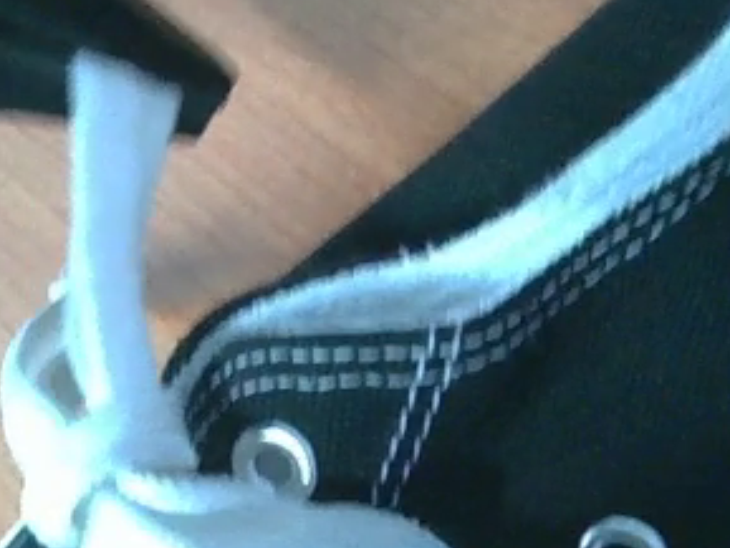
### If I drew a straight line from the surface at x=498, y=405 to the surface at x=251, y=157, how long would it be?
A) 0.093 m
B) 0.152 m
A)

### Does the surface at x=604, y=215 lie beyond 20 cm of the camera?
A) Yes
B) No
B)

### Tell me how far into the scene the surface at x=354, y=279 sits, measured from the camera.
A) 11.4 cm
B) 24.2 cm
A)

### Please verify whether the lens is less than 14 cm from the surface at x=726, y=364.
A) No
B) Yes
B)

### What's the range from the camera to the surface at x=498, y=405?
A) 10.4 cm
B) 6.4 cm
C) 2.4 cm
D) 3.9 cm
A)

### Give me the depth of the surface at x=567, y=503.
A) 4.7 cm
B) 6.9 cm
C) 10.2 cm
C)

